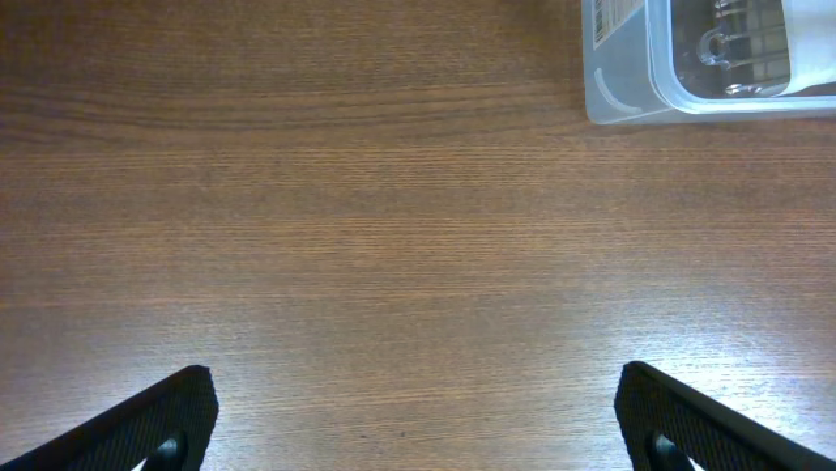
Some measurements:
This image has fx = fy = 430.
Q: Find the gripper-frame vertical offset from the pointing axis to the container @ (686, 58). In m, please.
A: It's 0.056 m up.
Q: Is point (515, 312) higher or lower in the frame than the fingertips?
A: In the frame, point (515, 312) appears higher than the fingertips.
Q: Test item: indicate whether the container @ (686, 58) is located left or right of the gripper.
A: Hmm, right.
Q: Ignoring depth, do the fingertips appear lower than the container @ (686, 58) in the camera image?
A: Yes.
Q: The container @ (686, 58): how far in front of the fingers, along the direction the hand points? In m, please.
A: Roughly 0.222 m ahead of the tips.
